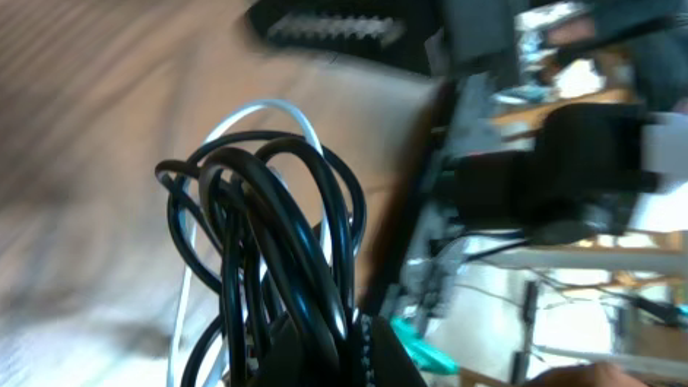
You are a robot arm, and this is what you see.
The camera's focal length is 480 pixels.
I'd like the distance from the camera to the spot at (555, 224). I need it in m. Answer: 0.316
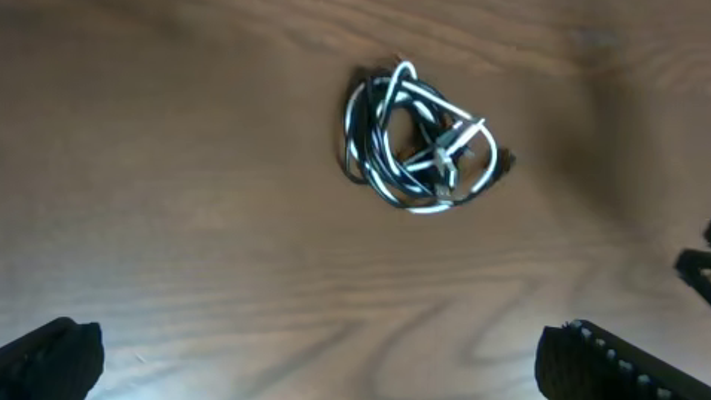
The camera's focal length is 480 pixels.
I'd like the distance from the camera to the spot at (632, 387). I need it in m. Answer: 0.076
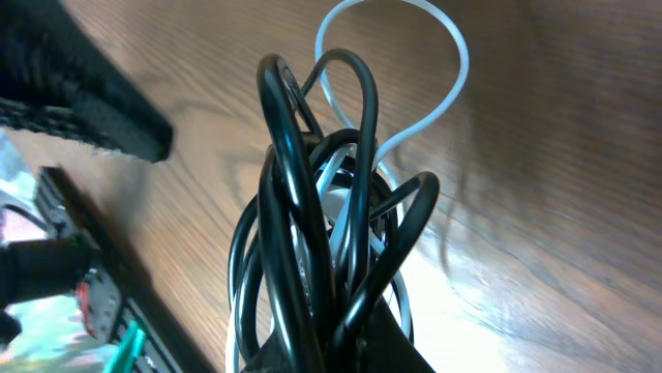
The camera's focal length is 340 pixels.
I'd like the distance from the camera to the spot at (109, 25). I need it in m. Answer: 0.433
